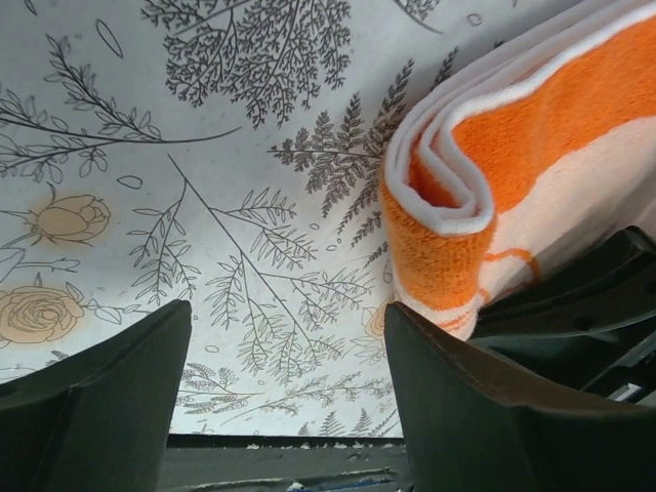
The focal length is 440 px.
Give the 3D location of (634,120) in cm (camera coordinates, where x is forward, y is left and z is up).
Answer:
(19.6, -13.0, 5.3)

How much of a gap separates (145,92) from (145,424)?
0.083 metres

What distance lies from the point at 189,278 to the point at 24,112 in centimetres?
7.6

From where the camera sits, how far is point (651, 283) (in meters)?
0.217

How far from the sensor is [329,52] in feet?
0.423

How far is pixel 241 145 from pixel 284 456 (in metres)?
0.244

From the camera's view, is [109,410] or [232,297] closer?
[109,410]

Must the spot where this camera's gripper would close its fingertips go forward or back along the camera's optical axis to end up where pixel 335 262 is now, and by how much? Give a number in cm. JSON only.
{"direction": "forward", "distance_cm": 4.4}

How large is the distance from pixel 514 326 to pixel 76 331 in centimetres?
20.6

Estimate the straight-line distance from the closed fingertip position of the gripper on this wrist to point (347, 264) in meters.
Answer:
0.056

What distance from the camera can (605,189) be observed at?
22.4 cm

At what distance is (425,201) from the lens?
0.456 ft

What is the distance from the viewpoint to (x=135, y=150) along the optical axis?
0.118 metres

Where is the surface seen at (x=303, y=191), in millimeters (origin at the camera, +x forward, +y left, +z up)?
(158, 9, 20)

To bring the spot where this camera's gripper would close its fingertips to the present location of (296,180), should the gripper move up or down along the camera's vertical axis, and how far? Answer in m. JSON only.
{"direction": "up", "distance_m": 0.044}

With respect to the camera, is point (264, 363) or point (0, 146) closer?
point (0, 146)

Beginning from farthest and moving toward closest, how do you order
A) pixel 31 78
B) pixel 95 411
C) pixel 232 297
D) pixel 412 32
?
pixel 232 297, pixel 412 32, pixel 31 78, pixel 95 411

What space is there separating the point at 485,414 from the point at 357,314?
154mm

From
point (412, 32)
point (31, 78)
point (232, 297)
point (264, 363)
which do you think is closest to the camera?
point (31, 78)

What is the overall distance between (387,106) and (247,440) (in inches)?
8.20

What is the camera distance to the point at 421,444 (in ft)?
0.358

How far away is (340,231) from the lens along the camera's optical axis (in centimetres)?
18.1

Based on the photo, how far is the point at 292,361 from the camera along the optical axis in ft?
0.744

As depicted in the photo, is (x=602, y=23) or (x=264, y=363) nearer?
(x=602, y=23)

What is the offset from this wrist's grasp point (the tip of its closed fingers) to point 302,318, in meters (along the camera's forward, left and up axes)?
(0.059, -0.002, -0.013)

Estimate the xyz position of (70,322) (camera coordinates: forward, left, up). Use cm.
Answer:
(14.4, 8.9, -2.6)

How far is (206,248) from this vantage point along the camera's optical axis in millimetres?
153
